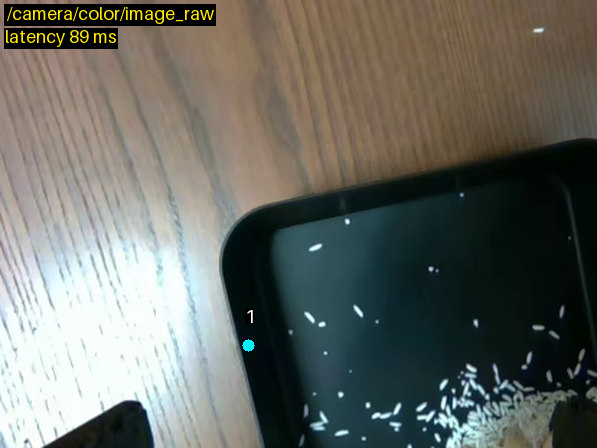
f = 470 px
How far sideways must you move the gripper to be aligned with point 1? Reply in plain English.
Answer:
The lateral move that lines the hand up with point 1 is 0.045 meters left.
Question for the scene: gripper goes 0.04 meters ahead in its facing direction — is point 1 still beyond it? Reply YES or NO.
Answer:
YES
